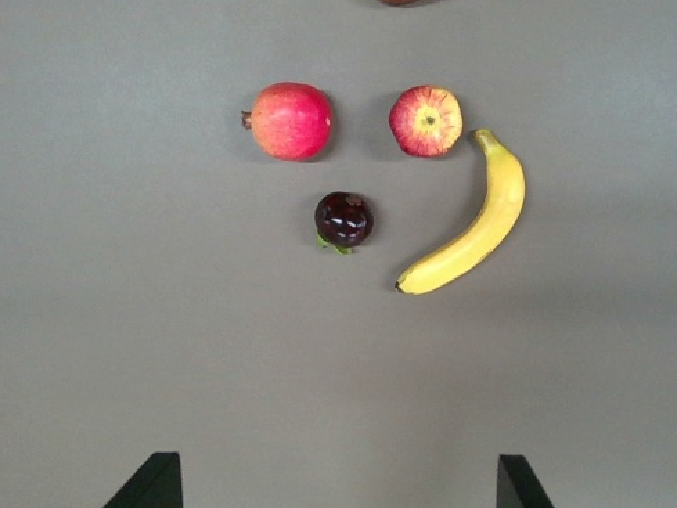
pixel column 553, row 249 depth: 0.584 meters
pixel column 524, row 424 → pixel column 107, row 507 length: 0.598 meters
estimated depth of pixel column 107, row 507: 0.120 meters
